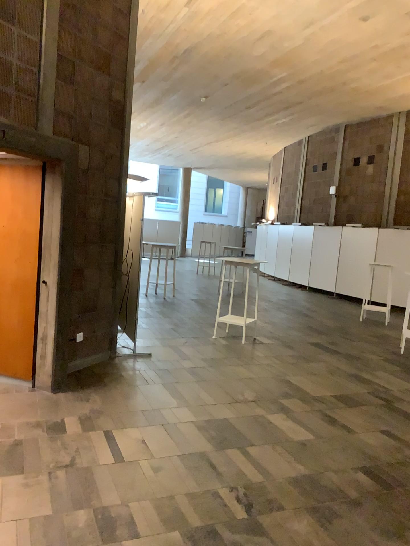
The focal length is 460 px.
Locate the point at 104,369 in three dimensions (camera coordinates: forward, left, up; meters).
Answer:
(4.88, 1.06, -1.09)

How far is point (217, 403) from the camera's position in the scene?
4.13 meters

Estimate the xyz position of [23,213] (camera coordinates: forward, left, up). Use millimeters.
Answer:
(4184, 1656, 493)

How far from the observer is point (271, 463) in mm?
3129

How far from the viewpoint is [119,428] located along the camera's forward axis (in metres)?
3.47

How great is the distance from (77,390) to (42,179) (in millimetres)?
1945

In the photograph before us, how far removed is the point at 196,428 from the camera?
357cm

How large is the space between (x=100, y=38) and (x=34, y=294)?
8.68 ft

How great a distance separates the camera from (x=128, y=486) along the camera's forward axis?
272 centimetres

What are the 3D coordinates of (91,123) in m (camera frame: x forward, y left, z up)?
(4.68, 1.15, 1.47)

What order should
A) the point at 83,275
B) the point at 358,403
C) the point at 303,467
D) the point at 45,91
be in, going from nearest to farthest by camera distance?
the point at 303,467 < the point at 45,91 < the point at 358,403 < the point at 83,275

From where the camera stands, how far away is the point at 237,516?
8.28 feet

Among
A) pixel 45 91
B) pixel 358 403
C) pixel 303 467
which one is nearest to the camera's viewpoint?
pixel 303 467

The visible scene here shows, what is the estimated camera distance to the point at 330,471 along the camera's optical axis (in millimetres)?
3080

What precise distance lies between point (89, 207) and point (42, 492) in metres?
2.91

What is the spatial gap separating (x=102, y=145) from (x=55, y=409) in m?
2.73

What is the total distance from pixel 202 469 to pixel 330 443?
1.12m

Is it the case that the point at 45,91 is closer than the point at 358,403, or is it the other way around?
the point at 45,91

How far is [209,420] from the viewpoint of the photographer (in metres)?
3.75

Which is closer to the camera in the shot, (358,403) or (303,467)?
(303,467)

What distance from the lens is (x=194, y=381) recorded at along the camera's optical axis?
15.2 ft

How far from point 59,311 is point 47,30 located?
2.49 meters
